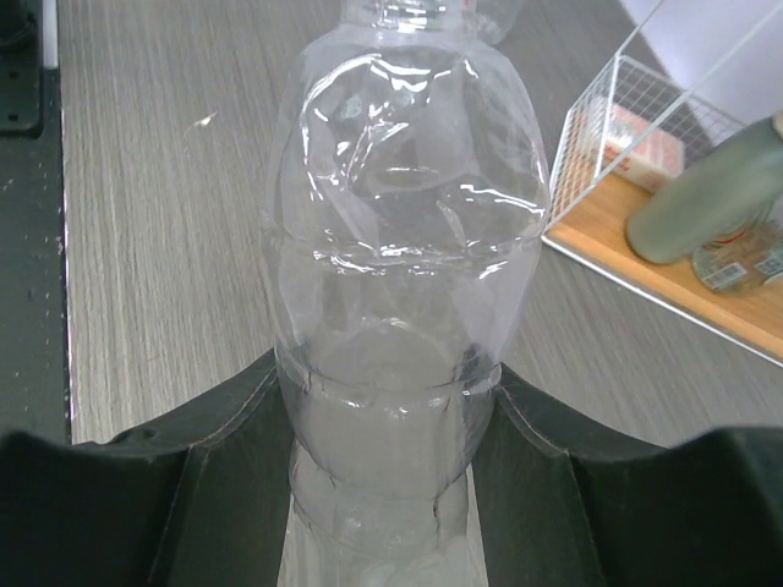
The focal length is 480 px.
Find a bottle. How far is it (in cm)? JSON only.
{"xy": [718, 192], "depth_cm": 37.2}
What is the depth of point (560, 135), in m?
0.514
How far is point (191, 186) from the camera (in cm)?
35.6
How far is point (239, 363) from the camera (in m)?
0.311
